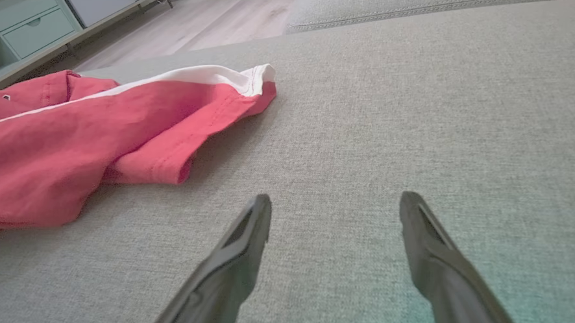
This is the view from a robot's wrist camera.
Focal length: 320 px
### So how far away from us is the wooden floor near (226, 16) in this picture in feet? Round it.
7 feet.

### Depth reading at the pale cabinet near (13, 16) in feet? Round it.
6 feet.

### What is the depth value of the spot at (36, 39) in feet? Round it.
6 feet.

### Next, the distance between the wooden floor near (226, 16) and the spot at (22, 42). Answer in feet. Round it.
4 feet.

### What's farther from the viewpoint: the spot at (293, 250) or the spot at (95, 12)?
The spot at (95, 12).

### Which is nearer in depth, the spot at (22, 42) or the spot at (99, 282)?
The spot at (99, 282).

